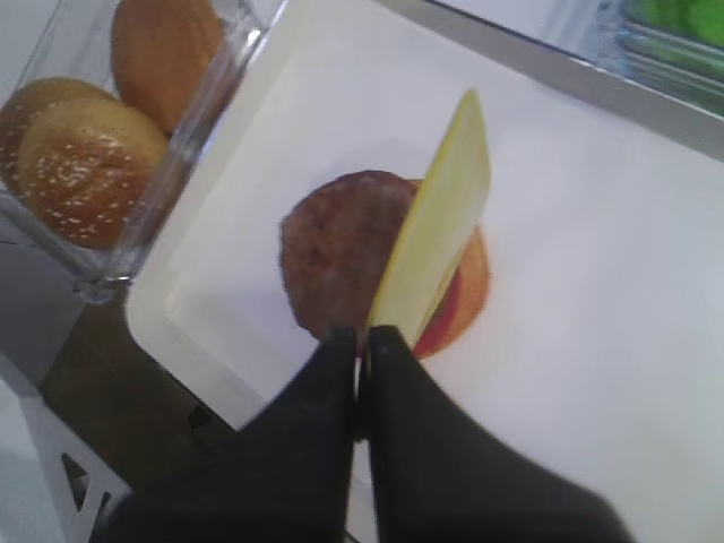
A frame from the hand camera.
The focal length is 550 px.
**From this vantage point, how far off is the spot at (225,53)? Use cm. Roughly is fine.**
30cm

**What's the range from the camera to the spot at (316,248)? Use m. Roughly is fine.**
0.28m

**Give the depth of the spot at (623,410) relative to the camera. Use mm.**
253mm

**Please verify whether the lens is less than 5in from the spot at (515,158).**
no

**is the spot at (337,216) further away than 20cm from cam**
yes

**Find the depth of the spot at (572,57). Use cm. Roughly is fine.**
26cm

